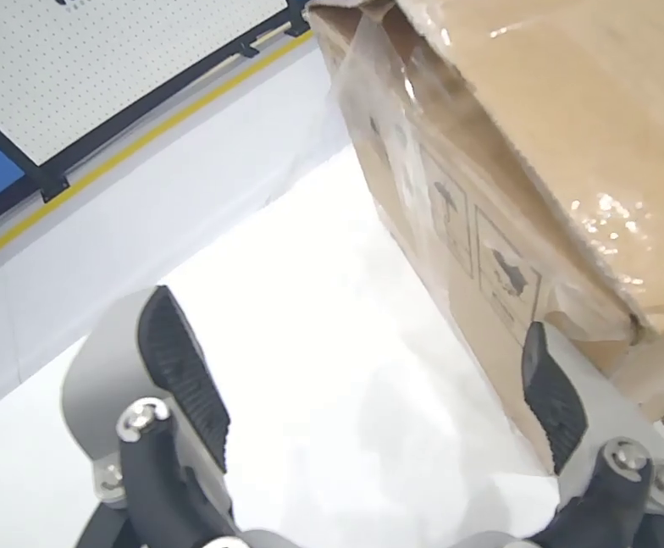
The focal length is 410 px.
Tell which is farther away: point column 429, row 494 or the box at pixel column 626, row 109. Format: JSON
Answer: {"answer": "point column 429, row 494"}
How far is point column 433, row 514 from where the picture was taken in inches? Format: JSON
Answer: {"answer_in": 7.9}
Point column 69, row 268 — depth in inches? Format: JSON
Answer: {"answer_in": 62.4}
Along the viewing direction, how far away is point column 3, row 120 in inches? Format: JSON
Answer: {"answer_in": 68.8}
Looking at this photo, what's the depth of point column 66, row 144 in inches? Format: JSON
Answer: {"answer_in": 75.3}
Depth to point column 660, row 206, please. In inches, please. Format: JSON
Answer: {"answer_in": 3.4}
